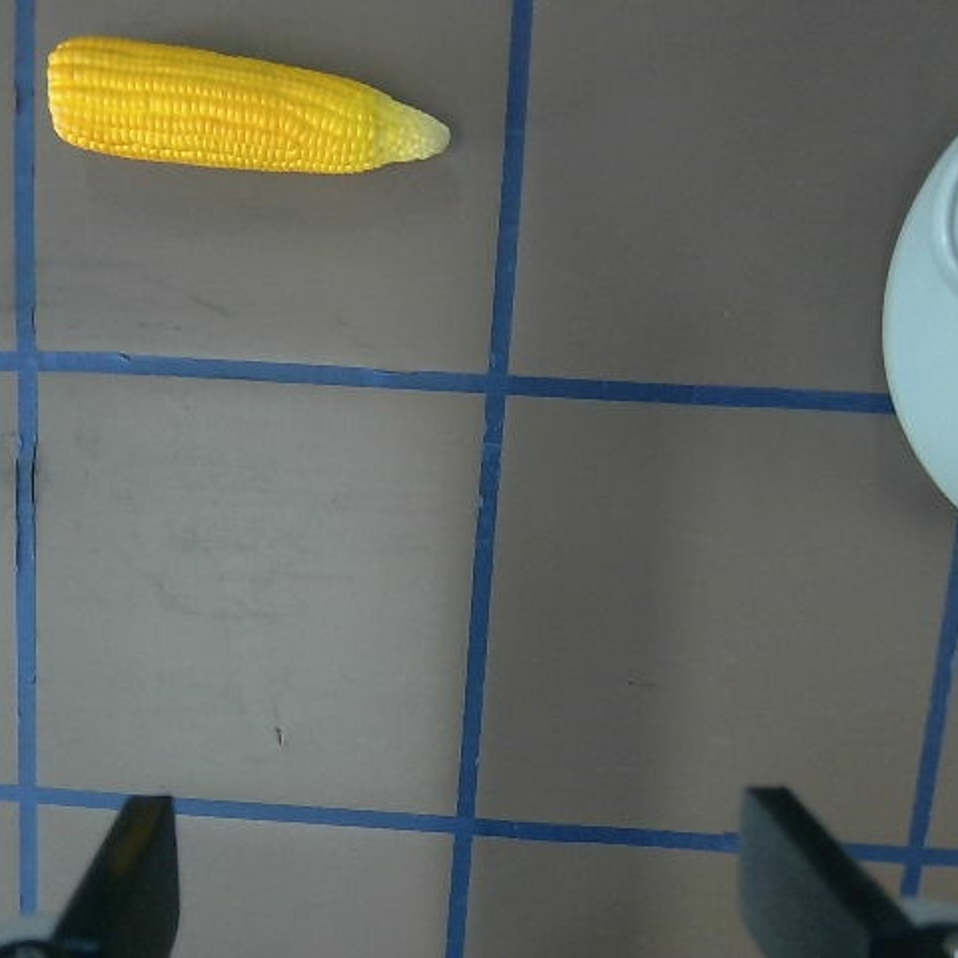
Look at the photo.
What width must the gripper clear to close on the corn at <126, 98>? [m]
0.048
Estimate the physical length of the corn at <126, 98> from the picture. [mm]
183
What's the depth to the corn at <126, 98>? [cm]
41.2
